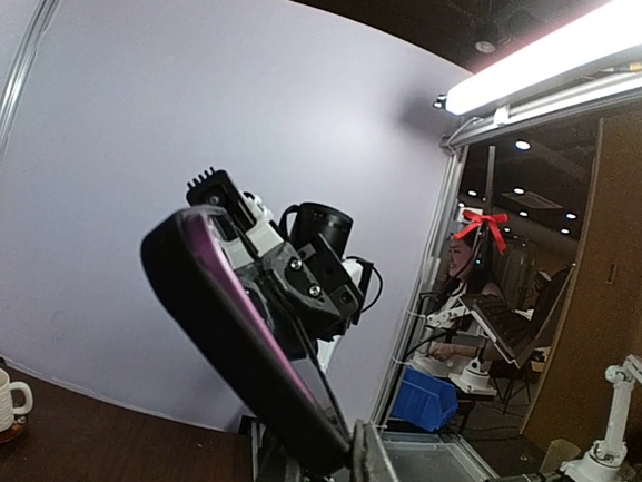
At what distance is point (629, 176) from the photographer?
211.9 centimetres

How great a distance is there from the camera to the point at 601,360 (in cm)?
203.8

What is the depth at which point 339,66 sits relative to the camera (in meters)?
0.752

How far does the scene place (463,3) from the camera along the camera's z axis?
85.03 inches

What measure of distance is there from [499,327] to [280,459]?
2.397 ft

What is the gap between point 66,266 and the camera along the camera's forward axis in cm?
68.3

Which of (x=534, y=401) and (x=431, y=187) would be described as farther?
(x=534, y=401)

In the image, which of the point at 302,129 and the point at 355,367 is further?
the point at 355,367

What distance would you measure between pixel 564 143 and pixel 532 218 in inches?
41.64

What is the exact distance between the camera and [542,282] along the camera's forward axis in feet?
11.403

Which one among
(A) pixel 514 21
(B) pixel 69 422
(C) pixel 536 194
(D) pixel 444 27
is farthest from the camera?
(C) pixel 536 194

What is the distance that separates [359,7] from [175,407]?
293.1 cm

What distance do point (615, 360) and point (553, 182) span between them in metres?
2.598

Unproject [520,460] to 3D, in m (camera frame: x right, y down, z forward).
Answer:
(1.433, 1.565, 2.110)

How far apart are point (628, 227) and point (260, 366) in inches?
117.63

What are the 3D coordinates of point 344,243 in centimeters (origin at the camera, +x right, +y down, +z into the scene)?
(2.2, 0.2, 35.2)

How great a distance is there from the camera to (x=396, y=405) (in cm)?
97.5

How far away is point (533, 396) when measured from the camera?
2602 mm

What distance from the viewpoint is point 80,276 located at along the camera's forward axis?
2.265 feet

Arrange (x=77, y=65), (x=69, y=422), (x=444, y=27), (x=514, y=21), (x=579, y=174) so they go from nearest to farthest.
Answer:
(x=69, y=422) → (x=77, y=65) → (x=514, y=21) → (x=444, y=27) → (x=579, y=174)

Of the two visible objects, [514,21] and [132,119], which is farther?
[514,21]

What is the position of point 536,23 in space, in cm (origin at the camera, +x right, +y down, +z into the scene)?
(151.6, -153.8, 204.0)

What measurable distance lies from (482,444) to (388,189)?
245.1 cm
